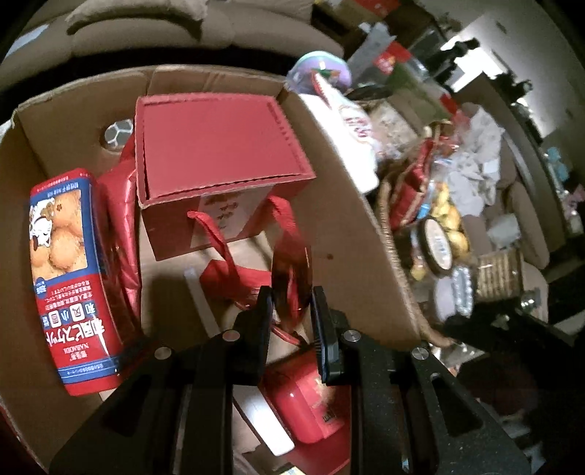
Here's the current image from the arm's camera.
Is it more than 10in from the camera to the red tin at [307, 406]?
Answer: no
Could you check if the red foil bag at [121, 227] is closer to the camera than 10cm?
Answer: no
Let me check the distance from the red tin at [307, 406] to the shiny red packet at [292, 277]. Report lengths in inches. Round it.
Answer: 5in or so.
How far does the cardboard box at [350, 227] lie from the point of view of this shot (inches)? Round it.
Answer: 6in.
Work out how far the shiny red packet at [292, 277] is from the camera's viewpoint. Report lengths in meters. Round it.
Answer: 0.11m from the camera.
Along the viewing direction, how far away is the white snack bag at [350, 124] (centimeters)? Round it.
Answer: 36cm or so.
